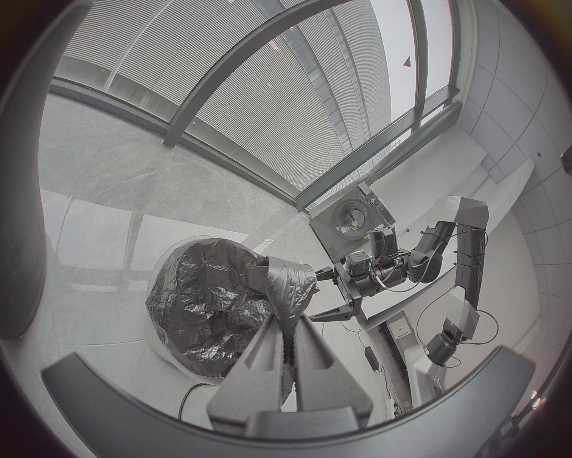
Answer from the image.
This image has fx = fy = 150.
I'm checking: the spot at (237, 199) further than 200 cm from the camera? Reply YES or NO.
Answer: NO
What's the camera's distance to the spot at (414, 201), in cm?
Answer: 162.7 cm
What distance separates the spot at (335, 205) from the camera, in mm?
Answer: 1743 mm
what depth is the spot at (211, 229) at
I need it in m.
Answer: 0.589 m
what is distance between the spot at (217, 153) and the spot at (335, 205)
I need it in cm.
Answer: 134.4 cm
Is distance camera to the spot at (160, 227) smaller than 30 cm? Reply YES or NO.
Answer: NO
